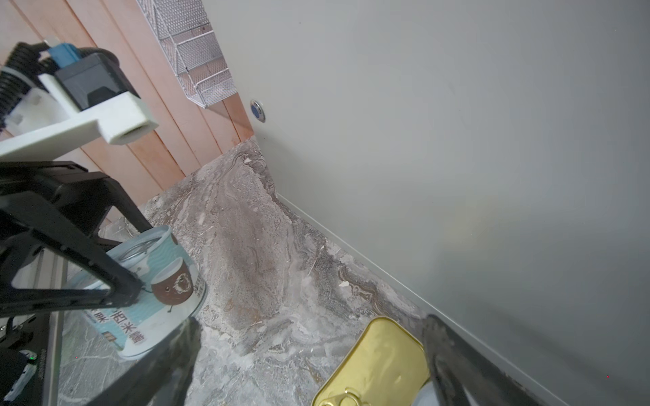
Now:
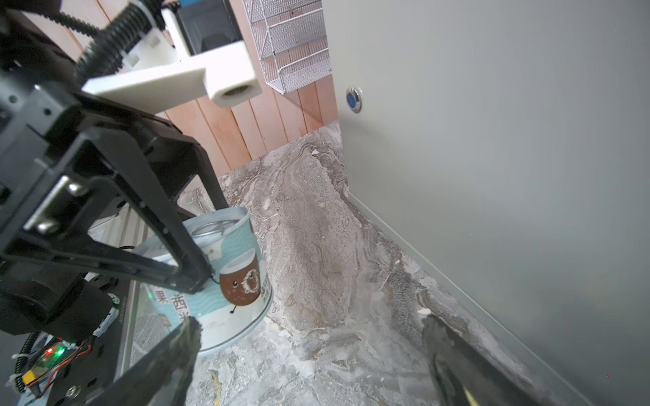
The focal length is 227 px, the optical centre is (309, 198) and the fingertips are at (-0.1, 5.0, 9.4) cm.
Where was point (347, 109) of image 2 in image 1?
[255, 120]
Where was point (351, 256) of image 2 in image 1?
[283, 251]
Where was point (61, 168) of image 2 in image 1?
out of view
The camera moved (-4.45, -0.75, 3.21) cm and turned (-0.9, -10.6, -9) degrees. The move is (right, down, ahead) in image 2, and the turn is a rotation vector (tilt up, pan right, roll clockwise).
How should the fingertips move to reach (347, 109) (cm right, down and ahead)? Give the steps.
Same point in image 1: (255, 120)
Lens distortion: small
Without the rotation = (255, 120) rotated by (0.9, 10.6, 9) degrees = (310, 114)
Parallax in x = 310 - 347 = -37 px
Pixels from centre = 310 - 309 = 1 px
Depth = (focal length * move right - pixels from centre * move ahead) / parallax = (227 * (-4.45) - 1 * 3.21) / (-37) = (-1010.15 - 3.21) / (-37) = -1013.36 / (-37) = 27.4 cm
Right of the camera ≈ 4.6 cm
Down from the camera ≈ -10.0 cm
Offset = (right, down, depth) - fingertips = (4.6, -10.0, 27.4) - (-0.1, 5.0, 9.4) = (4.7, -15.0, 18.0) cm
Between the fingers? no
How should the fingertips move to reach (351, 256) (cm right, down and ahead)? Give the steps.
Same point in image 1: (283, 251)
Lens distortion: small
Without the rotation = (283, 251) rotated by (0.9, 10.6, 9) degrees = (317, 246)
Parallax in x = 317 - 351 = -34 px
Pixels from centre = 317 - 309 = 8 px
Depth = (focal length * move right - pixels from centre * move ahead) / parallax = (227 * (-4.45) - 8 * 3.21) / (-34) = (-1010.15 - 25.68) / (-34) = -1035.83 / (-34) = 30.5 cm
Right of the camera ≈ 5.7 cm
Down from the camera ≈ 7.4 cm
Offset = (right, down, depth) - fingertips = (5.7, 7.4, 30.5) - (-0.1, 5.0, 9.4) = (5.8, 2.4, 21.1) cm
Between the fingers? no
